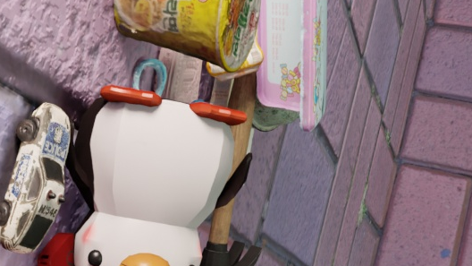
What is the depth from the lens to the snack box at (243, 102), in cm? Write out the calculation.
Edge pixels: (229, 79), (229, 175)
True span parallel to the image plane: about 11.6 cm
Span in pixels = 175 - 79 = 96 px
Focal length: about 820 px
Distance = focal length * true span / span in pixels = 820 * 11.6 / 96 = 99.1 cm
